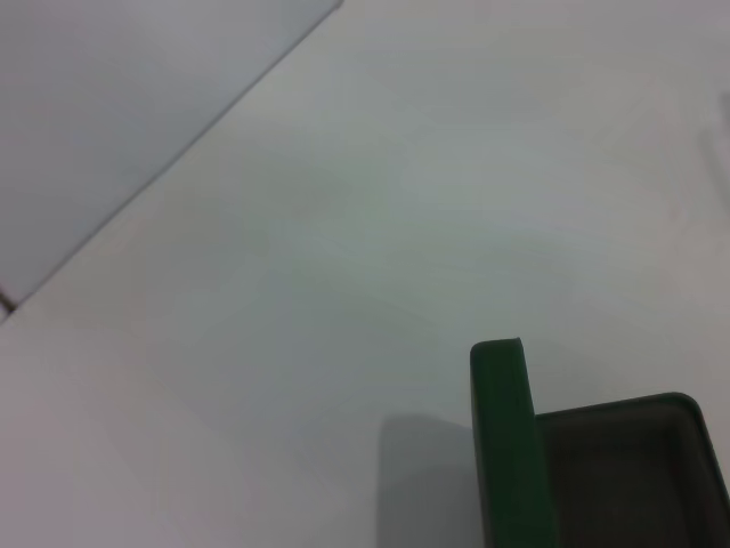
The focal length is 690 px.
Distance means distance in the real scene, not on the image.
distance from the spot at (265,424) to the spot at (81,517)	3 inches
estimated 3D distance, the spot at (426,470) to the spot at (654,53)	11 inches
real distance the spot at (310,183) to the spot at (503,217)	4 inches
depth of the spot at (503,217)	14 inches
